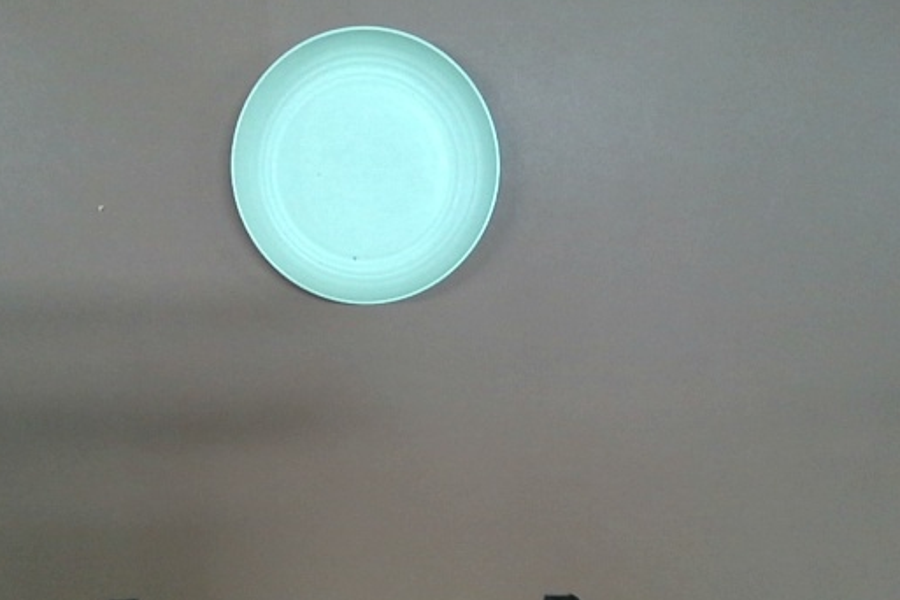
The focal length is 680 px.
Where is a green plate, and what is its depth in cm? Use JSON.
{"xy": [365, 167], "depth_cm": 59.0}
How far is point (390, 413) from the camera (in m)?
0.642
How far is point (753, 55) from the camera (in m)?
0.573
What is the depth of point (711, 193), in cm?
59.9
